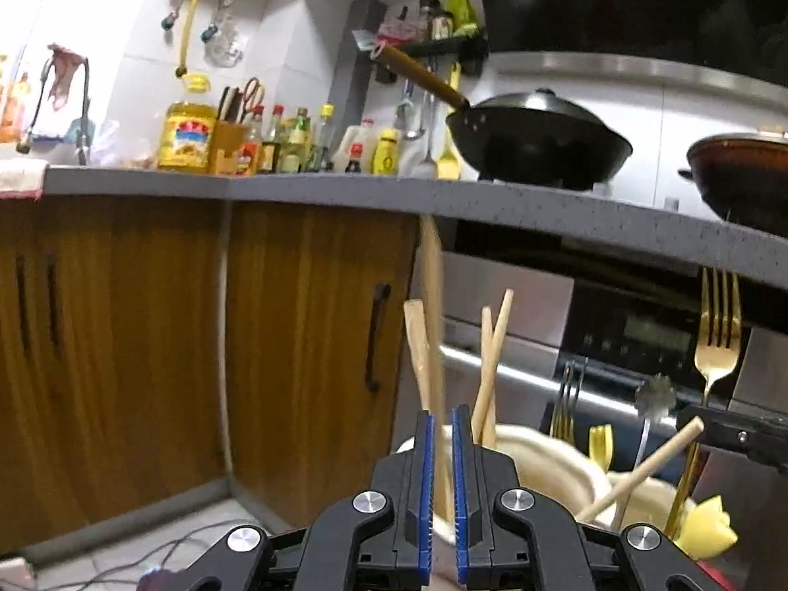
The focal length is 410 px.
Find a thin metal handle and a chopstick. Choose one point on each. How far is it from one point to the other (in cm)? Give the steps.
Thin metal handle: at (380, 295), depth ≈ 51.5 cm
Chopstick: at (696, 427), depth ≈ 9.3 cm
Offset in the image plane ≈ 16.4 cm
Depth offset = 51.5 − 9.3 = 42.2 cm
Distance = √(offset in the image plane² + depth offset²) = √(16.4² + 42.2²) = 45.3 cm
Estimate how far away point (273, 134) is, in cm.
93.8
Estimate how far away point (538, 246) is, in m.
0.501
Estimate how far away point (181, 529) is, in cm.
72.0
